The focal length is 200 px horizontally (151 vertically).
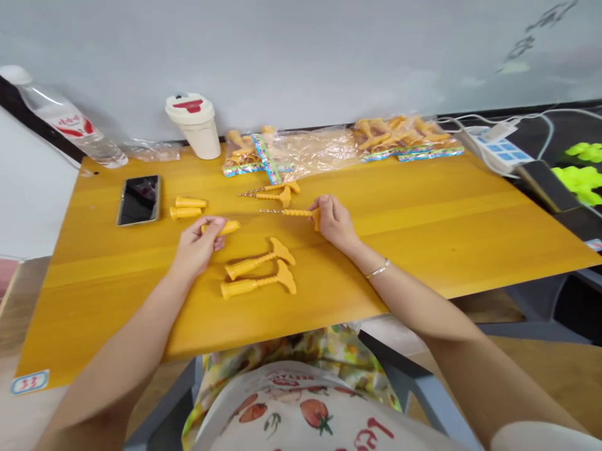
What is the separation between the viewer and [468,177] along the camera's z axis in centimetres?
54.5

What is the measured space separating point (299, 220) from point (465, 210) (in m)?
0.367

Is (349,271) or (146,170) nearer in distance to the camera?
(349,271)

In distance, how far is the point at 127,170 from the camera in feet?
1.372

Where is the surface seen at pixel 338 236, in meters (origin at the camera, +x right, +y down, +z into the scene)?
(0.054, 0.021, 0.315)

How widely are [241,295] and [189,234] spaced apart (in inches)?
6.03

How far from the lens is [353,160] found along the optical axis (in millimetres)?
523

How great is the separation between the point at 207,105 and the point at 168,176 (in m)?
0.221

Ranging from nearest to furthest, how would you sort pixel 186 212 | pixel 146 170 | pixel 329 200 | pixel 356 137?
pixel 329 200
pixel 186 212
pixel 146 170
pixel 356 137

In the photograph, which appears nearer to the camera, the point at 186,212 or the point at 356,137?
the point at 186,212

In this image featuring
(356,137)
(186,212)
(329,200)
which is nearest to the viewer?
(329,200)

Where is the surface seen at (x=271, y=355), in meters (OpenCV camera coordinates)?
(-0.063, 0.351, 0.405)

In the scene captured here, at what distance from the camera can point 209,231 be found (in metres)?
0.278

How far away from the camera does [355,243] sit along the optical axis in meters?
0.324

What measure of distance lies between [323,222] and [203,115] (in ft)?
1.144

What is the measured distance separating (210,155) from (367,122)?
42.7 centimetres

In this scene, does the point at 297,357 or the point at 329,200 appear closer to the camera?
the point at 329,200

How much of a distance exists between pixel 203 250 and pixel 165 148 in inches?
15.85

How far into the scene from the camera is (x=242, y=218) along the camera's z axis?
39.6 centimetres

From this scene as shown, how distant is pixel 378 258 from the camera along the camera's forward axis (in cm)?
32.6

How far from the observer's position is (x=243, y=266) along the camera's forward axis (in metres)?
0.318

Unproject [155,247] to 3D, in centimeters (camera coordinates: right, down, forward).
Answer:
(-26.4, 5.2, 32.5)

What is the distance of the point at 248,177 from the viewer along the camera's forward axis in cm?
46.4
